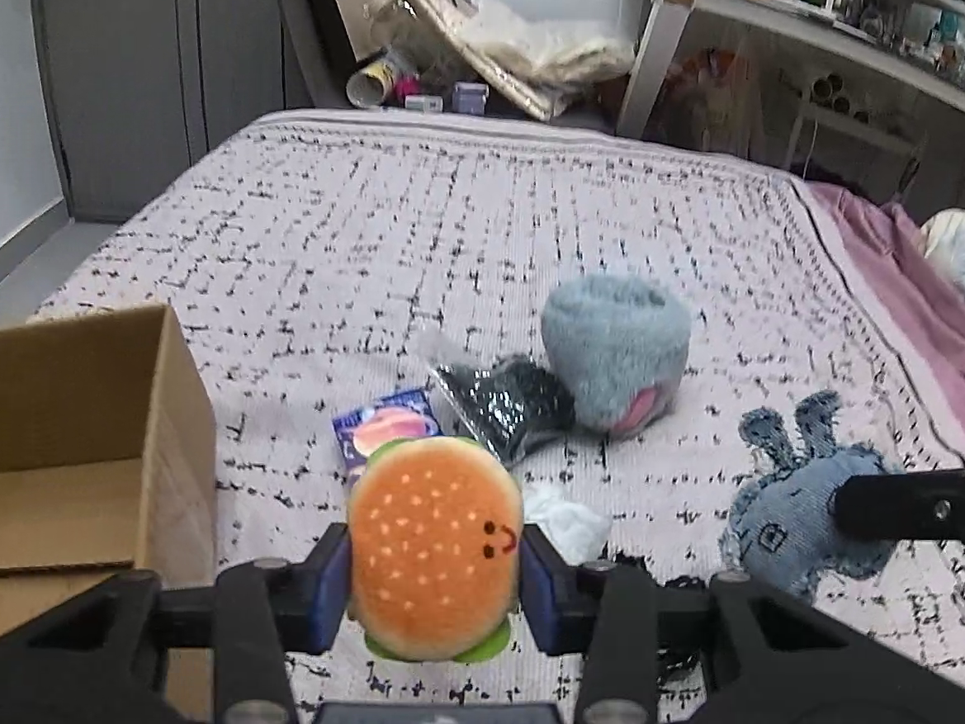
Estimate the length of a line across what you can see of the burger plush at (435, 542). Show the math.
True size ≈ 5.7 cm
Edge pixels: (435, 437), (435, 660)
Apparent size = 660 - 437 = 223 px
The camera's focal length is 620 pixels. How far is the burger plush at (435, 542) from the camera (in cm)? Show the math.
Distance = focal length · true size / apparent size = 620 · 5.7 / 223 = 15.8 cm
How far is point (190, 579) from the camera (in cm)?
20.6
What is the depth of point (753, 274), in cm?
46.7
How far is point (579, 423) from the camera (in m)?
0.316
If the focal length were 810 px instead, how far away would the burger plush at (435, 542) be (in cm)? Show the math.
Distance = focal length · true size / apparent size = 810 · 5.7 / 223 = 20.7 cm
